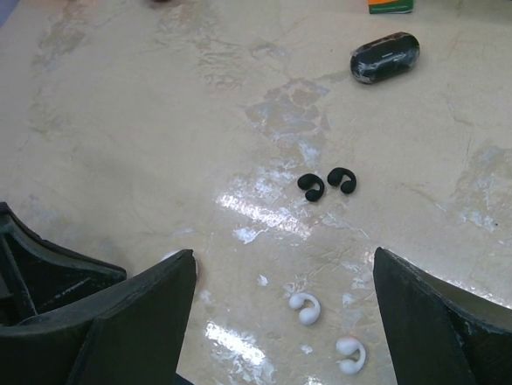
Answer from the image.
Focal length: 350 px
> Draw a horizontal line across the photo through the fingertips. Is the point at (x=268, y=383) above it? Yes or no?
No.
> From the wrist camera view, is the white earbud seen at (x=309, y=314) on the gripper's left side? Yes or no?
No.
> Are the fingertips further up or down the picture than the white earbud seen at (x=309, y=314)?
Up.
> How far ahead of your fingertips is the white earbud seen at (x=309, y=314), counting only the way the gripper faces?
3.6 cm.
